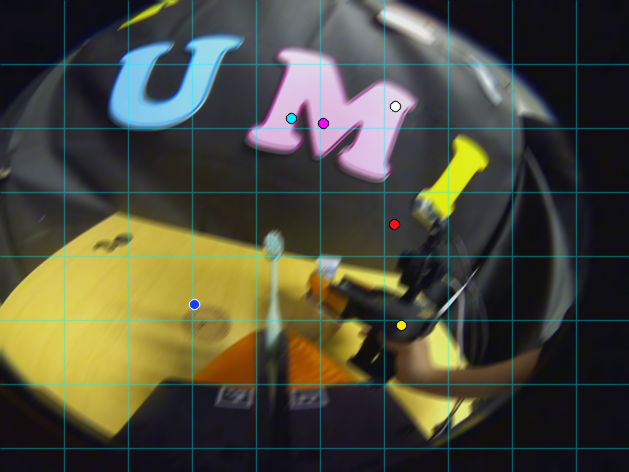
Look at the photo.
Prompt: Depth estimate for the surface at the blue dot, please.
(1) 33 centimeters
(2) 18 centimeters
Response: (1)

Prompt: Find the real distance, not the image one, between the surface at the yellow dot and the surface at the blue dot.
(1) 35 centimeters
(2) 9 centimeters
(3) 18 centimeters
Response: (1)

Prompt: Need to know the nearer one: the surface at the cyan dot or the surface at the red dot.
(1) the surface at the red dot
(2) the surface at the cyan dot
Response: (2)

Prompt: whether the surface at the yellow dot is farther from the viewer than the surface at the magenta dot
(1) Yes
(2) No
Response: (2)

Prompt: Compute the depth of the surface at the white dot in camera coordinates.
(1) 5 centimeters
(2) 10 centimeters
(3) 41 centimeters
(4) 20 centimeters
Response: (3)

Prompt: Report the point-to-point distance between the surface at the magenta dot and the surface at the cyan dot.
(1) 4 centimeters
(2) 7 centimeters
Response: (2)

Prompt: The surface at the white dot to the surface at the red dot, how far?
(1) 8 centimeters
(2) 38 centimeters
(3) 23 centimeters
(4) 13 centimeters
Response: (2)

